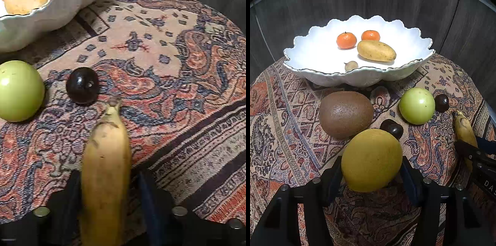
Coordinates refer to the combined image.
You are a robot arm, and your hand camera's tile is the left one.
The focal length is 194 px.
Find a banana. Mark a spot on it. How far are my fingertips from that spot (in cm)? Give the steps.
Where the fingertips would meet: at (110, 177), depth: about 12.9 cm
Banana: at (105, 184), depth: about 10.3 cm
Ahead = object depth - fingertip depth = 10.3 - 12.9 = -2.6 cm
Right of the fingertips: about -0.3 cm
Down from the fingertips: about -0.3 cm
Straight-line distance = sqrt(ahead^2 + right^2 + down^2) = sqrt((-2.6)^2 + (-0.3)^2 + (-0.3)^2) = 2.6 cm
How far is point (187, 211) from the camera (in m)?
0.076
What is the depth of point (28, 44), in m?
0.165
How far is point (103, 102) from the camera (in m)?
0.153
